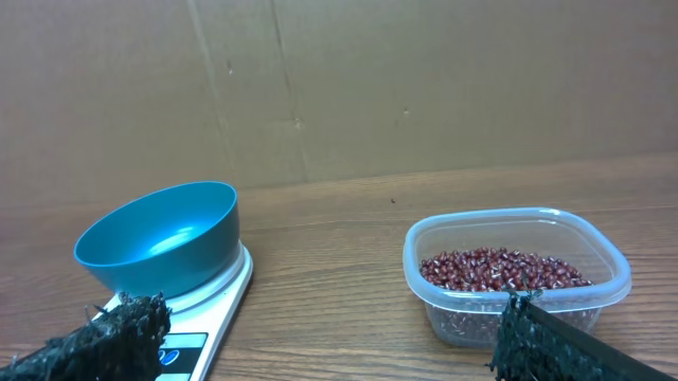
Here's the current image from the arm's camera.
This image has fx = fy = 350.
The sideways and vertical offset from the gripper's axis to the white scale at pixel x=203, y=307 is 5.3 inches to the left and 7.2 inches down.
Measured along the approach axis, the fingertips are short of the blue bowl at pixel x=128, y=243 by 10.7 inches.
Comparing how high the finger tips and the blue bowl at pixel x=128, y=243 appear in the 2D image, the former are lower.
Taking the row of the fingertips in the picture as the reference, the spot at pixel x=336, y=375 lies below it.
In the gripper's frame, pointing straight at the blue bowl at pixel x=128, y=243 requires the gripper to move down.
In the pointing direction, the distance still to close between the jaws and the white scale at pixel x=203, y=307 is 7.6 inches.
